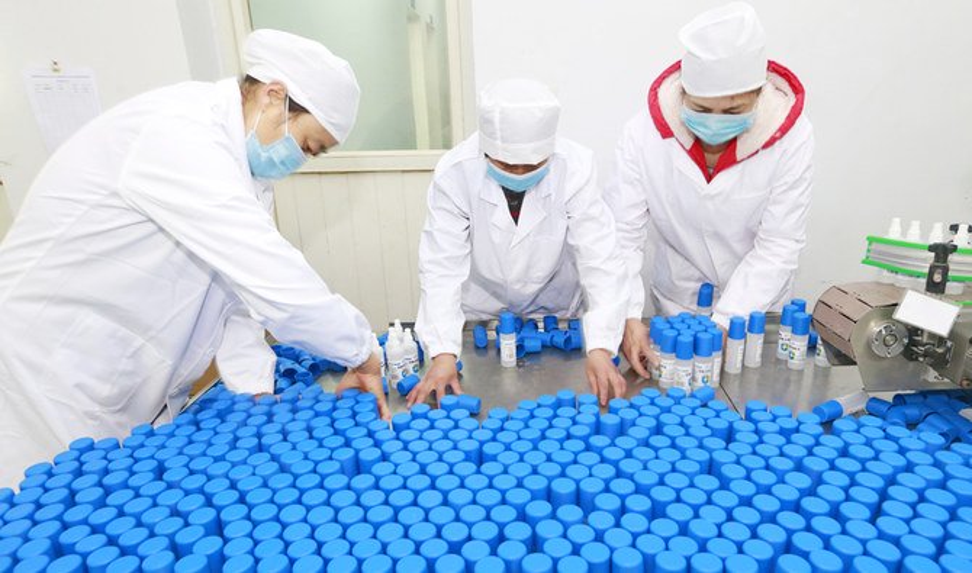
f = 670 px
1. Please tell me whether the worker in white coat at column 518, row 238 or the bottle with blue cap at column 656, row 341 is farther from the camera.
My answer is the worker in white coat.
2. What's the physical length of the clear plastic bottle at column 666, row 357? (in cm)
About 12 centimetres.
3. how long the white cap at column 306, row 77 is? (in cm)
I'd say 24 centimetres.
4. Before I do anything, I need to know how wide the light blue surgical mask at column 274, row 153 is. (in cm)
15 centimetres wide.
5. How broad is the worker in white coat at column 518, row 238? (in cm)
Just about 45 centimetres.
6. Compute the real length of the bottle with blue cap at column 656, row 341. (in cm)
Around 13 centimetres long.
